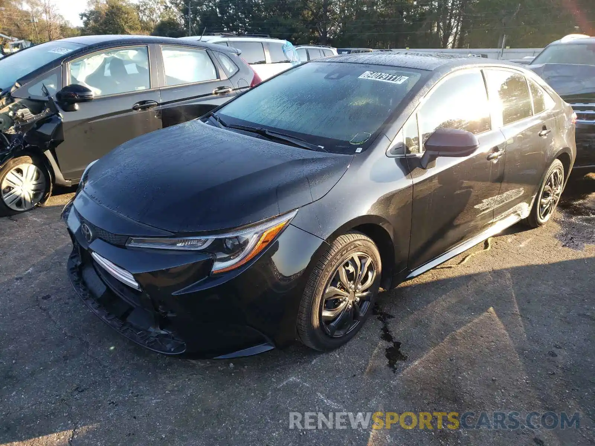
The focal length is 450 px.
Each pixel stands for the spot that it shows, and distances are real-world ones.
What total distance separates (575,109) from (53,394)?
6.31m

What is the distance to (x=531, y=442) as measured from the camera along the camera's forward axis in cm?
217

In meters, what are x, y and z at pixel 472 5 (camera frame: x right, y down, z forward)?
(16.28, -20.22, 42.22)

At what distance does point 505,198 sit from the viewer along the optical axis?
3652 mm

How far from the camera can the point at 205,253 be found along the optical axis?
2098mm

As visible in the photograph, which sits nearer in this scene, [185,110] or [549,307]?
[549,307]

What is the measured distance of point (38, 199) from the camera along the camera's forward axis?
4.49 meters

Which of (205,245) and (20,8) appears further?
(20,8)

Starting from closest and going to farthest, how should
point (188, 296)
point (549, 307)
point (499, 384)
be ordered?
point (188, 296)
point (499, 384)
point (549, 307)

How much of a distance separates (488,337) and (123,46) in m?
4.44

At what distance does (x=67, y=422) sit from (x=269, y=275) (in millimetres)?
1161

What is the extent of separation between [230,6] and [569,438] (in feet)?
202

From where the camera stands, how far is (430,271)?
3.72 metres

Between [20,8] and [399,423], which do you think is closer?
[399,423]

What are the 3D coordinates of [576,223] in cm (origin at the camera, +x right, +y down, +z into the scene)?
(296, 0, 481)

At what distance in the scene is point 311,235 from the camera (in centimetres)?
227

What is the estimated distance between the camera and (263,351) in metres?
2.29

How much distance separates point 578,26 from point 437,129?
42590 millimetres

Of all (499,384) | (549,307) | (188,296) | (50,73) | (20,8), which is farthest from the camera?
(20,8)

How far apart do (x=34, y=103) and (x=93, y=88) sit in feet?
1.91

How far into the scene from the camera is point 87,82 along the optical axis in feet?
15.1

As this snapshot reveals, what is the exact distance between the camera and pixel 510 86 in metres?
3.66

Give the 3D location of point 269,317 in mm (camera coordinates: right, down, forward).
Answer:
(-138, 472, 2254)
